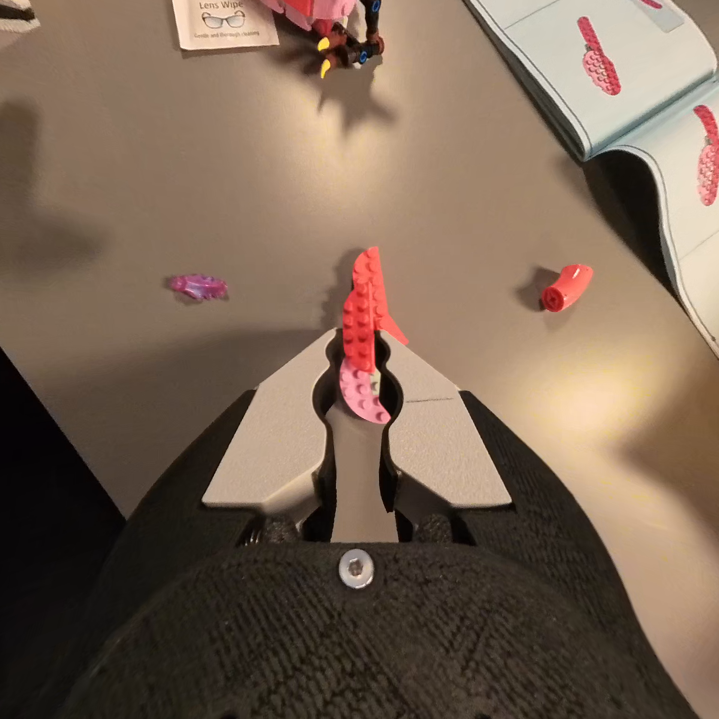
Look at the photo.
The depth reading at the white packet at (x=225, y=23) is 175 mm.
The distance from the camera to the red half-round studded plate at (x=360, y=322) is 156 mm.
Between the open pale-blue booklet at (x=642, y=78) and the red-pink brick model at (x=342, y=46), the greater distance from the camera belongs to the open pale-blue booklet.
